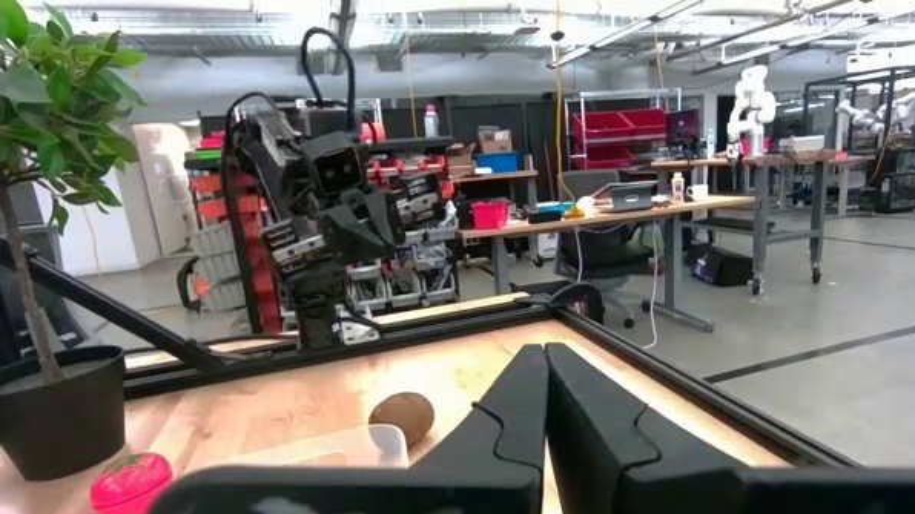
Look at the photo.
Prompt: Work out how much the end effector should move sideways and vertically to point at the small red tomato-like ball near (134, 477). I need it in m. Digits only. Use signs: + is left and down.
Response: (0.297, 0.231)

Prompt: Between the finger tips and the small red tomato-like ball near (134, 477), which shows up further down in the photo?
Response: The small red tomato-like ball near (134, 477).

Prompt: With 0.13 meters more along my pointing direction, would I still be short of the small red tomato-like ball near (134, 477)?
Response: Yes.

